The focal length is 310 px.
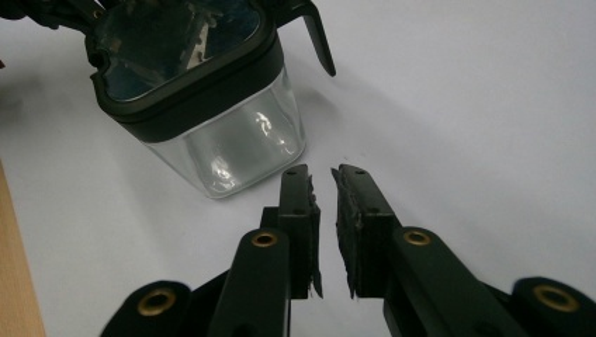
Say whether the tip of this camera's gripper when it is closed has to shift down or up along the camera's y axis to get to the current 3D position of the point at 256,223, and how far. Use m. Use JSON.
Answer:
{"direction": "down", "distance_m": 0.024}

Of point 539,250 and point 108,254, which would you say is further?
point 108,254

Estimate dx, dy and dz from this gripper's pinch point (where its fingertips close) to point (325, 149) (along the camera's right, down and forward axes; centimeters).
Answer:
(0.8, -1.8, 7.2)

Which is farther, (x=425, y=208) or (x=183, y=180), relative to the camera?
(x=183, y=180)

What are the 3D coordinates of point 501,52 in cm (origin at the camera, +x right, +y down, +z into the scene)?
(13.1, -7.4, 19.5)

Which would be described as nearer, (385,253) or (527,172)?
(385,253)

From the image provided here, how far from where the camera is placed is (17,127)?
0.245 meters

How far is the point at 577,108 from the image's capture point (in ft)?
0.550

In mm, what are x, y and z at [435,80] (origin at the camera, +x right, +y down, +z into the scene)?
(87, -56, 194)

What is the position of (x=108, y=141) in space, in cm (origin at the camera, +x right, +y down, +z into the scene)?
(-13.6, -2.0, 22.0)

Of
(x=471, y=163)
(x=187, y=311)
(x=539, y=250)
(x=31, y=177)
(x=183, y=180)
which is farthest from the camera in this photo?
(x=31, y=177)

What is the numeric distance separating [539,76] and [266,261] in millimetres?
206

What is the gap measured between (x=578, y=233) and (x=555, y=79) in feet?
0.310

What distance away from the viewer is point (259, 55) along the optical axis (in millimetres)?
110

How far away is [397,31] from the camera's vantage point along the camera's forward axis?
22.0 cm

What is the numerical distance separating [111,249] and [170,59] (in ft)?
0.411

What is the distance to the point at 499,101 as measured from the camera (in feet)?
0.585

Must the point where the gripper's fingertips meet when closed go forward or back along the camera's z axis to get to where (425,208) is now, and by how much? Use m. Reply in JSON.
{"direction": "forward", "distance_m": 0.045}

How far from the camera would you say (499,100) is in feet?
0.586

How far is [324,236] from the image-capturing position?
159 mm

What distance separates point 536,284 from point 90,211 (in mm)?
223

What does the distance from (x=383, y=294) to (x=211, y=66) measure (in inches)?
3.58

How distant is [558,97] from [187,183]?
0.224 meters

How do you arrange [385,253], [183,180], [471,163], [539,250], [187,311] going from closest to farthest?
[187,311] < [385,253] < [539,250] < [471,163] < [183,180]

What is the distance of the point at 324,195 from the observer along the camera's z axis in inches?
6.71

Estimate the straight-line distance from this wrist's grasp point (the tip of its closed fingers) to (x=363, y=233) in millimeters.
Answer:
39

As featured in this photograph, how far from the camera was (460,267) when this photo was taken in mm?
61
